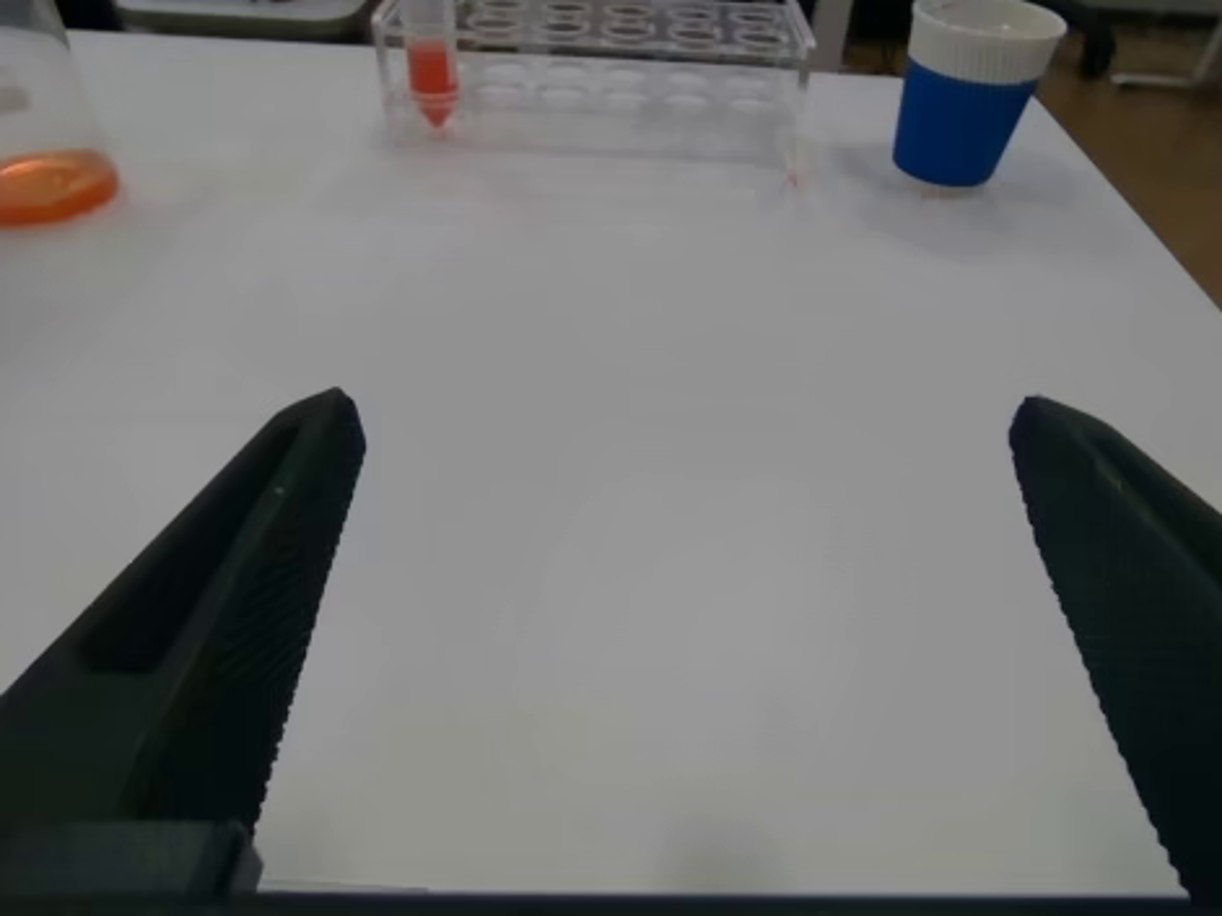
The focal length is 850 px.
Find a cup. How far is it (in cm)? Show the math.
Position in the image: (984, 37)
Edge pixels: (903, 81), (1029, 99)
Apparent size = √((1029 − 903)² + (99 − 81)²) = 127 px
Physical size ≈ 6.6 cm
Distance = focal length × physical size / apparent size = 850 × 6.6 / 127 = 44.2 cm
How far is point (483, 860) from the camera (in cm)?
21.4
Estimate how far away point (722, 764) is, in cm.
23.6
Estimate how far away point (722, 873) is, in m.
0.21
